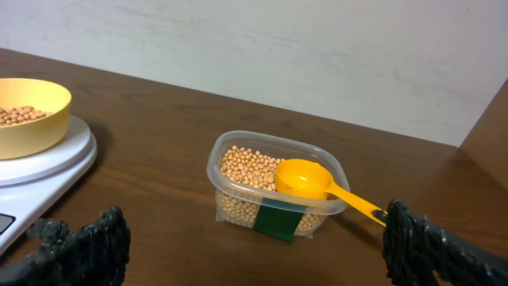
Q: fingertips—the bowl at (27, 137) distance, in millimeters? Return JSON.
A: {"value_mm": 271}
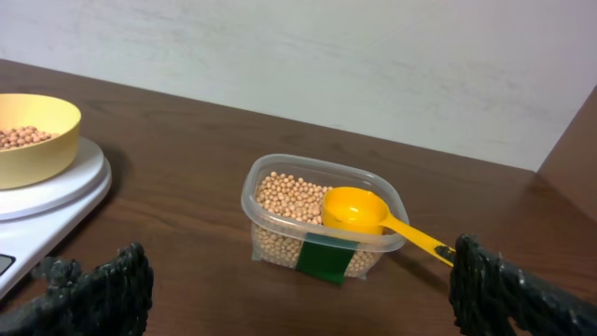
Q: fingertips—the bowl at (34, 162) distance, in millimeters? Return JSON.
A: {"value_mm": 271}
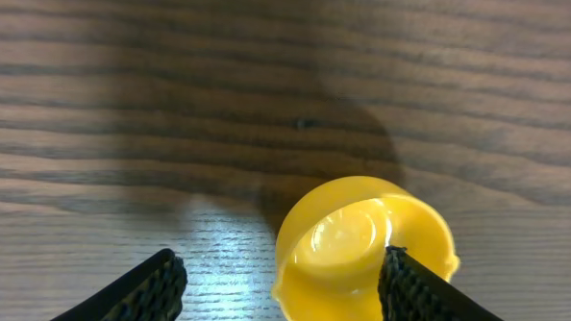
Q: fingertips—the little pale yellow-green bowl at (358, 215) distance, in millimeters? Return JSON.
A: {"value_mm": 45}
